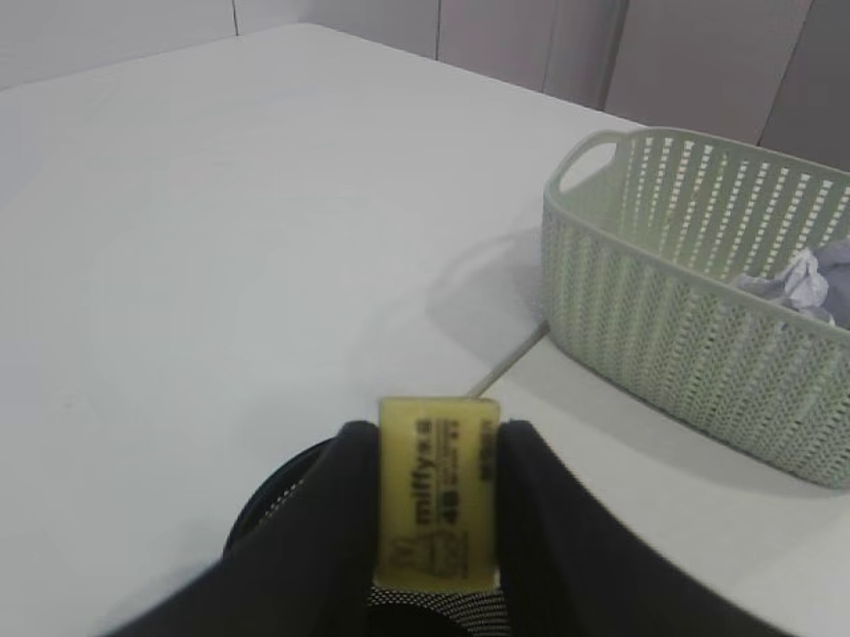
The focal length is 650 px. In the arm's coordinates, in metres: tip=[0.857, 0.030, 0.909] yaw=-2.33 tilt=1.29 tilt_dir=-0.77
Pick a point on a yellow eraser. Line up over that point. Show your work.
Yellow eraser: at (438, 511)
Spot straight below the gripper: (438, 469)
Gap right in the picture ≈ 0.000 m
Gap up in the picture ≈ -0.011 m
Picture right, in the arm's axes = (cos(yaw), sin(yaw)) = (cos(-2.33), sin(-2.33)) = (-0.688, -0.725)
Picture up, in the arm's axes = (-sin(yaw), cos(yaw)) = (0.725, -0.688)
Move = gap right × picture right + gap up × picture up = 0.000 × (-0.688, -0.725) + (-0.011) × (0.725, -0.688) = (-0.008, 0.008) m
Goal = tip + move = (0.857, 0.030) + (-0.008, 0.008) = (0.849, 0.038) m
Distance to move = √((-0.008)² + 0.008²) = 0.011 m
Lined up to begin with (within 0.02 m)? 0.011 < 0.02, so yes
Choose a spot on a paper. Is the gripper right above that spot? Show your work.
Paper: at (802, 283)
Spot straight below the gripper: (438, 469)
Gap right in the picture ≈ 0.178 m
Gap up in the picture ≈ 0.176 m
Picture right, in the arm's axes = (cos(yaw), sin(yaw)) = (cos(-2.33), sin(-2.33)) = (-0.688, -0.725)
Picture up, in the arm's axes = (-sin(yaw), cos(yaw)) = (0.725, -0.688)
Move = gap right × picture right + gap up × picture up = 0.178 × (-0.688, -0.725) + 0.176 × (0.725, -0.688) = (0.005, -0.250) m
Goal = tip + move = (0.857, 0.030) + (0.005, -0.250) = (0.862, -0.220) m
Distance to move = √(0.005² + (-0.250)²) = 0.250 m
Lined up (within 0.02 m)? 0.250 ≥ 0.02, so no
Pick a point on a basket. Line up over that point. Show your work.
Basket: at (689, 320)
Spot straight below the gripper: (438, 469)
Gap right in the picture ≈ 0.120 m
Gap up in the picture ≈ 0.152 m
Picture right, in the arm's axes = (cos(yaw), sin(yaw)) = (cos(-2.33), sin(-2.33)) = (-0.688, -0.725)
Picture up, in the arm's axes = (-sin(yaw), cos(yaw)) = (0.725, -0.688)
Move = gap right × picture right + gap up × picture up = 0.120 × (-0.688, -0.725) + 0.152 × (0.725, -0.688) = (0.028, -0.192) m
Goal = tip + move = (0.857, 0.030) + (0.028, -0.192) = (0.885, -0.162) m
Distance to move = √(0.028² + (-0.192)²) = 0.194 m
Lined up to begin with (within 0.02 m)? 0.194 ≥ 0.02, so no
